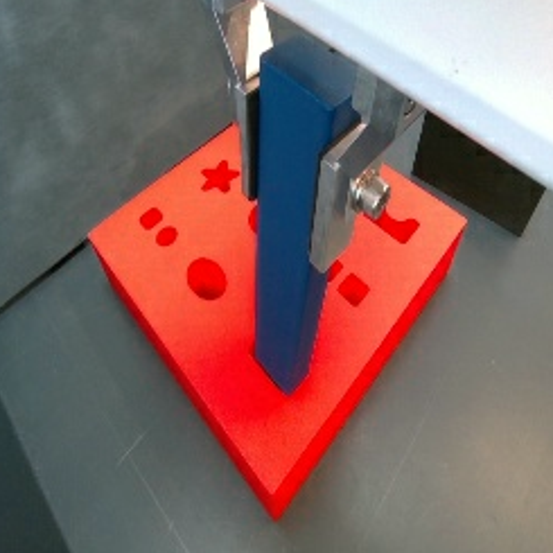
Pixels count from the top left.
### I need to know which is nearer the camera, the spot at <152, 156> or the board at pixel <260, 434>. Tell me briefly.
The board at pixel <260, 434>, by the look of it.

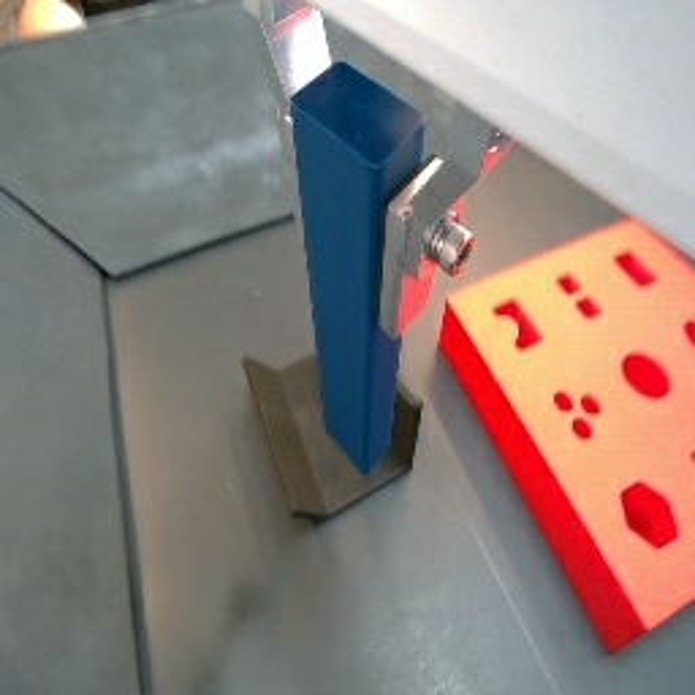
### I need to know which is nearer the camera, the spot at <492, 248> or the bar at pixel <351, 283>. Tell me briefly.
The bar at pixel <351, 283>, by the look of it.

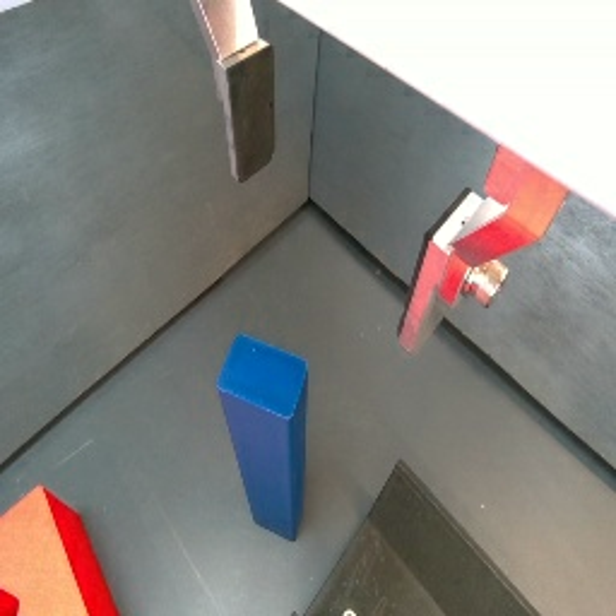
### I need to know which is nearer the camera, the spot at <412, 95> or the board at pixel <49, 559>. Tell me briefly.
The board at pixel <49, 559>, by the look of it.

